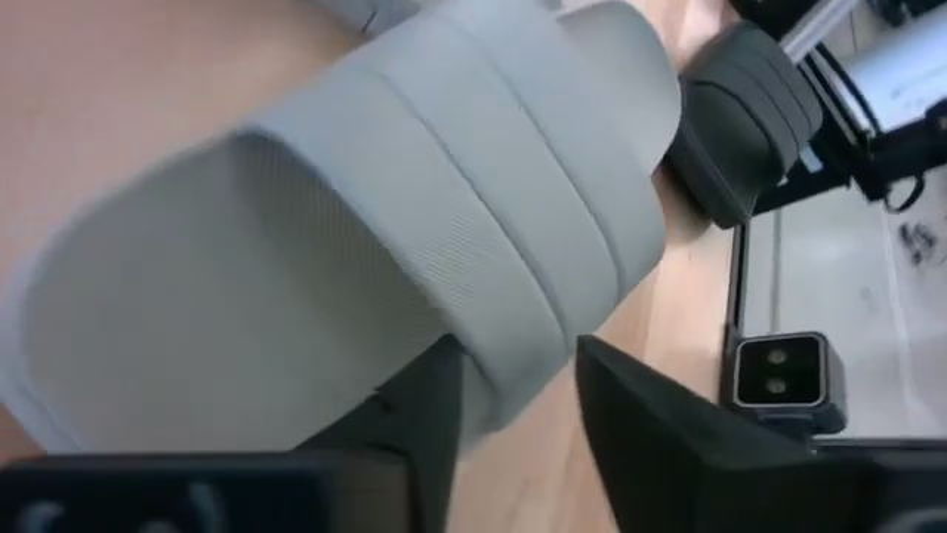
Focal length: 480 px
Operator: In the wrist image, what vertical offset does the light grey slide at pixel 422,206 have from the end effector's pointing axis? Measure in cm.
Robot: 3.5 up
Operator: With respect to the gripper, is the light grey slide at pixel 422,206 located on the left or on the right?
Robot: left
